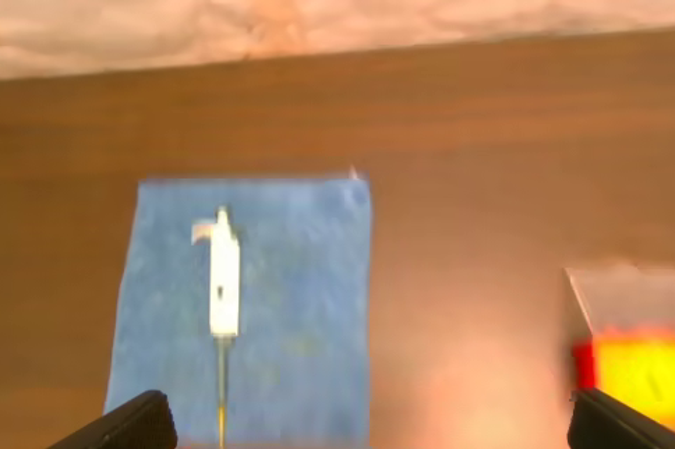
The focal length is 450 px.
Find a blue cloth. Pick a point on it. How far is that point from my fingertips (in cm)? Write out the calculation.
Where the fingertips would meet: pixel (360, 420), depth ≈ 9.6 cm
Blue cloth: pixel (300, 221), depth ≈ 54.4 cm
Ahead = object depth - fingertip depth = 54.4 - 9.6 = 44.8 cm
Right of the fingertips ≈ -7.1 cm
Down from the fingertips ≈ -7.4 cm
Straight-line distance = √(ahead² + right² + down²) = √(44.8² + (-7.1)² + (-7.4)²) = 46.0 cm
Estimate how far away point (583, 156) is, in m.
0.55
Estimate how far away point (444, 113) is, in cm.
57.7
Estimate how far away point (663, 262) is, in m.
0.52
